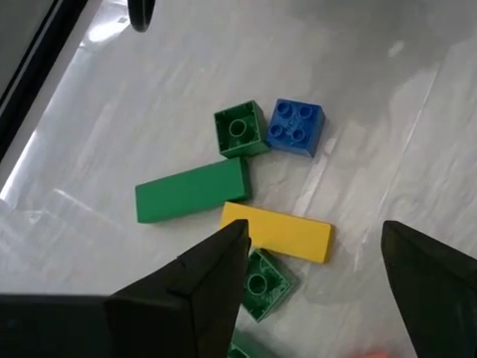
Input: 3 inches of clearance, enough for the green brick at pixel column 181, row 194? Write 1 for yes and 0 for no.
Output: 1
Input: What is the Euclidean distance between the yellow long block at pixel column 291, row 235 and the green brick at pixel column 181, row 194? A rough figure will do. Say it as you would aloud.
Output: four inches
